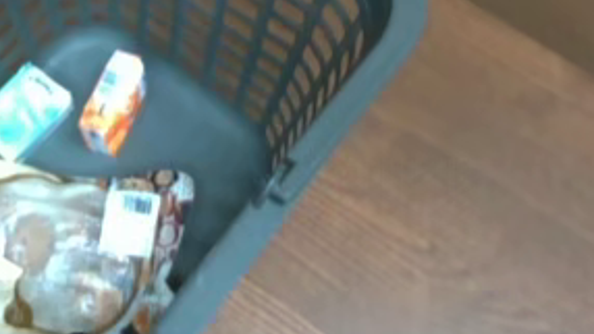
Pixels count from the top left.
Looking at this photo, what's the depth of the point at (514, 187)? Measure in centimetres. Around 65.1 centimetres.
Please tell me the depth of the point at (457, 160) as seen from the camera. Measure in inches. About 25.7 inches from the camera.
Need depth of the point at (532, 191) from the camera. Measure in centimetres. Depth: 65.4 centimetres.
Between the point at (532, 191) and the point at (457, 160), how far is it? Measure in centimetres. Somewhere around 7.3 centimetres.
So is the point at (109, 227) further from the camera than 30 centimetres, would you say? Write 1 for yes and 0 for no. 1
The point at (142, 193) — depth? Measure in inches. The point at (142, 193) sits about 20.1 inches away.
